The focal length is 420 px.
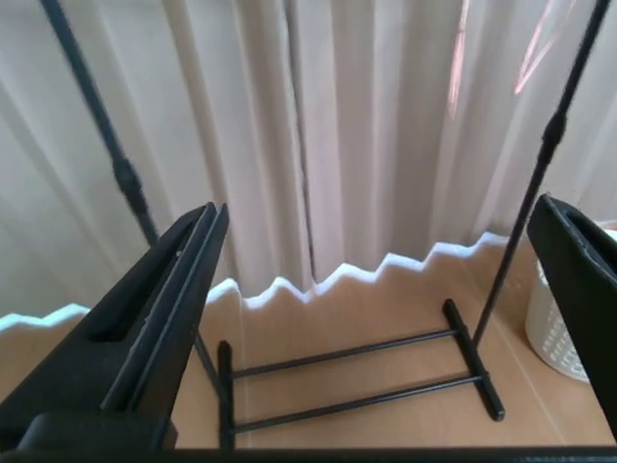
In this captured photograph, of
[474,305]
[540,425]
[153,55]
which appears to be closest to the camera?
[153,55]

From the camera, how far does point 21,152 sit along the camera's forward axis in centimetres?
100.9

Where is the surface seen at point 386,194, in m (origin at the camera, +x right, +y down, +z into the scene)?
(0.243, -0.114, 1.292)

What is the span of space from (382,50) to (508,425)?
1037 millimetres

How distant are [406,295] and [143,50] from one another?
3.471ft

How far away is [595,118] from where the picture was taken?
122.4cm

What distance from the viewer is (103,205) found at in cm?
115.0

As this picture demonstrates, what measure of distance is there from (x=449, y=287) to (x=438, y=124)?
61.5 cm

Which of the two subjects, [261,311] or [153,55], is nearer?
[153,55]

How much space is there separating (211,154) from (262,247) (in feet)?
1.23

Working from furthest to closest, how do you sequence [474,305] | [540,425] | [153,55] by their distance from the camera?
[474,305]
[540,425]
[153,55]

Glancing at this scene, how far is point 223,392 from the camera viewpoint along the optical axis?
1170 millimetres

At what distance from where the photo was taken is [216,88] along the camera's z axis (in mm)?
959

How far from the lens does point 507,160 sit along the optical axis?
1.28 metres

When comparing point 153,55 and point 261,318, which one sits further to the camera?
point 261,318

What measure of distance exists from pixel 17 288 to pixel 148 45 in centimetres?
92.0

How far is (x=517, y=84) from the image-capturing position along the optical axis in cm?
107.9

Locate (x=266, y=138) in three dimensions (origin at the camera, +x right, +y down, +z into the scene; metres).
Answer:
(-0.102, -0.236, 1.082)

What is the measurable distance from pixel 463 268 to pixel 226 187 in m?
0.91

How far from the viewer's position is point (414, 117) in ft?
3.69

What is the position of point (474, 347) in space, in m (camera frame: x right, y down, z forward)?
(0.500, 0.349, 1.224)

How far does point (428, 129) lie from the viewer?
44.72 inches
